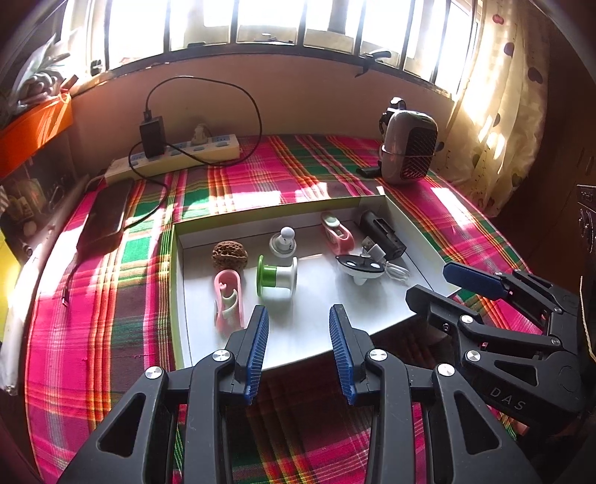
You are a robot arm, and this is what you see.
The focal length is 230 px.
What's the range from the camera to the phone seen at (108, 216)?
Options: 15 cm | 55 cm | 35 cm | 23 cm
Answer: 23 cm
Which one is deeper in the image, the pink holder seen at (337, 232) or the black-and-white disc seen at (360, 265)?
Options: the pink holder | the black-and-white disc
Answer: the pink holder
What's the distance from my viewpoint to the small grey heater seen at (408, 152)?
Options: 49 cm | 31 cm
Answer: 31 cm
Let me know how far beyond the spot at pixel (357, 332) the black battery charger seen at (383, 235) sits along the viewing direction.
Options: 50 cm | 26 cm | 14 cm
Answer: 14 cm
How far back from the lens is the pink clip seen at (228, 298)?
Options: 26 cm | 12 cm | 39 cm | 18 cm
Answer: 18 cm
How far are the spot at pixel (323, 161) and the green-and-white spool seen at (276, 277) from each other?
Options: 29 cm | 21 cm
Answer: 29 cm
